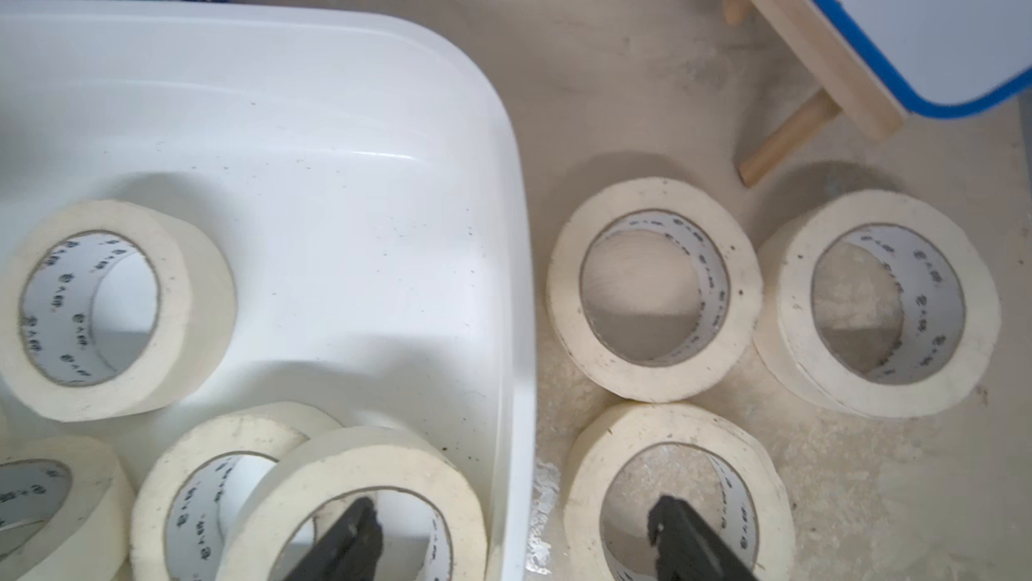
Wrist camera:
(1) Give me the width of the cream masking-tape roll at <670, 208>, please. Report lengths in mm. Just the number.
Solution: 114
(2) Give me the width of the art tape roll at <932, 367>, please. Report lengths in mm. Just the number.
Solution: 121
